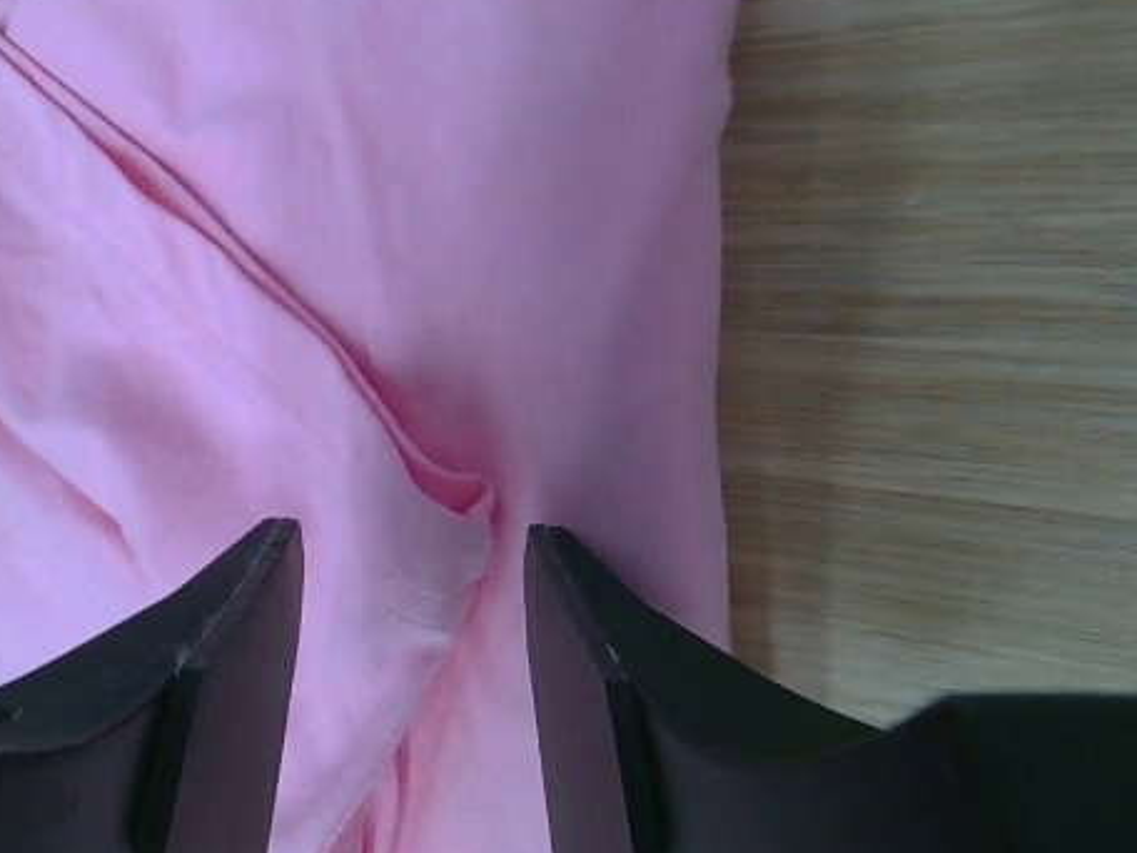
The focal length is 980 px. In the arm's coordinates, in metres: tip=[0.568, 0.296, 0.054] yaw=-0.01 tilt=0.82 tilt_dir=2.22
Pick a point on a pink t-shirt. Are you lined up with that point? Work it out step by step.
Pink t-shirt: pixel (268, 163)
Where the gripper would land if lowered straight down: (456, 513)
Error right in the picture ≈ -0.042 m
Error up in the picture ≈ 0.055 m
Picture right, in the arm's axes = (cos(yaw), sin(yaw)) = (cos(-0.01), sin(-0.01)) = (1.000, -0.010)
Picture up, in the arm's axes = (-sin(yaw), cos(yaw)) = (0.010, 1.000)
Move = error right × picture right + error up × picture up = -0.042 × (1.000, -0.010) + 0.055 × (0.010, 1.000) = (-0.041, 0.055) m
Goal = tip + move = (0.568, 0.296) + (-0.041, 0.055) = (0.527, 0.351) m
Length of the move = √((-0.041)² + 0.055²) = 0.069 m
Lined up (within 0.02 m)? 0.069 ≥ 0.02, so no
